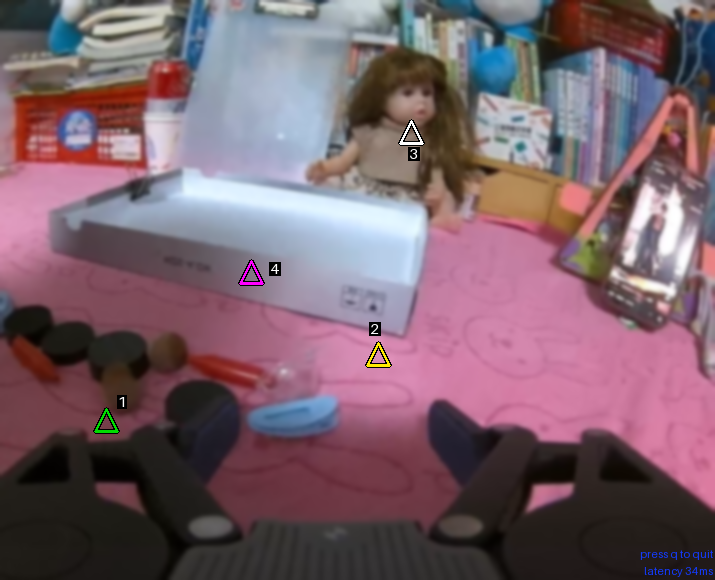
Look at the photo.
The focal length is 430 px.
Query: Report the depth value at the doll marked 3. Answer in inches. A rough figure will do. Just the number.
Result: 21
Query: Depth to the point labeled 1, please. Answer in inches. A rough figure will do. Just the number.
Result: 6
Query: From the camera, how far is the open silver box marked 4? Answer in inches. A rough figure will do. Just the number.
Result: 10
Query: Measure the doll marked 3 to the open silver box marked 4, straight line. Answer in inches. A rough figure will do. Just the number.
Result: 14
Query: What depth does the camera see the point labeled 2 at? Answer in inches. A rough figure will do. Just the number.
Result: 10
